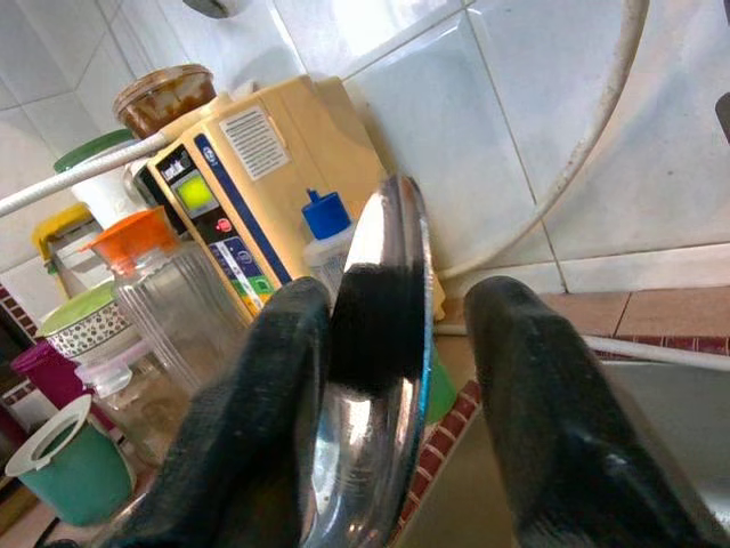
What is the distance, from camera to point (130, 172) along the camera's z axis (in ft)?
1.736

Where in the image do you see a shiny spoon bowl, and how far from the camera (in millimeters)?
(382, 344), 90 millimeters

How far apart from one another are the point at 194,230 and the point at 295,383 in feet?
1.328

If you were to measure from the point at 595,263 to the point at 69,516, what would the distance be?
57.8 cm

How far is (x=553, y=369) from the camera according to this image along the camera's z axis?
6.6 cm

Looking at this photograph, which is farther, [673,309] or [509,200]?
[509,200]

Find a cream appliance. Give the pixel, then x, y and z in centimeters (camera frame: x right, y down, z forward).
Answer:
(275,184), at (-6.7, -6.6, 35.5)

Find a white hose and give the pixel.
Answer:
[582, 150]

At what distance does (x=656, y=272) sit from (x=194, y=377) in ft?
1.391

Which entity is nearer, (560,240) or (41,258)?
(560,240)

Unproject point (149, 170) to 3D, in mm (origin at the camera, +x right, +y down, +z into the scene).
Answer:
(-207, -97, 446)

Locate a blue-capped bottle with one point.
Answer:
[325,223]

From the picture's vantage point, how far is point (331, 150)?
397mm

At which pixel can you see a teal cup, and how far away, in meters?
(63,468), 0.447 meters

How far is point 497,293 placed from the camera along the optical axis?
0.096 meters

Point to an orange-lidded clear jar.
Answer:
(165,287)

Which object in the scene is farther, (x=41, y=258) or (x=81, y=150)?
(x=41, y=258)

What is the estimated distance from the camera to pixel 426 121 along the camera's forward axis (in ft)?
1.429

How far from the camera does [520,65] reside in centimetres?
35.8

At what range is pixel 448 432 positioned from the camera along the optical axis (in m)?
0.364

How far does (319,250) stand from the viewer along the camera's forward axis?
33.0cm

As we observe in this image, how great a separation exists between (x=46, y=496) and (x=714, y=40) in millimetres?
672

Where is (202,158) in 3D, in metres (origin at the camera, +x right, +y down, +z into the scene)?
(-0.125, -0.087, 0.357)
